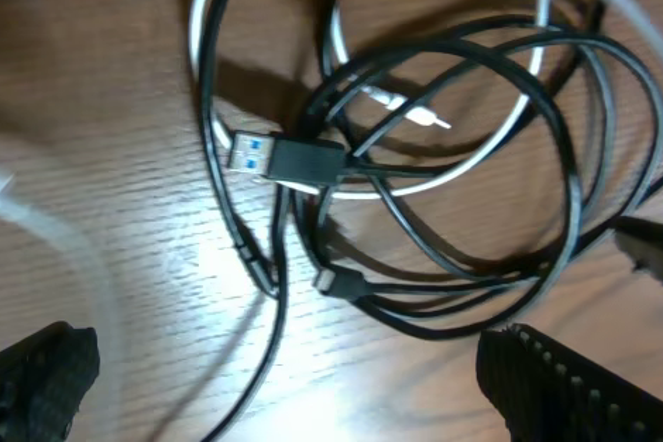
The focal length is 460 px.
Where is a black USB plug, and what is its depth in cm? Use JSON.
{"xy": [306, 161], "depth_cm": 14.5}
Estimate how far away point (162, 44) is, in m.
0.14
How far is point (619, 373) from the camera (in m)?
0.29
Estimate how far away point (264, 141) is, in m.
0.14
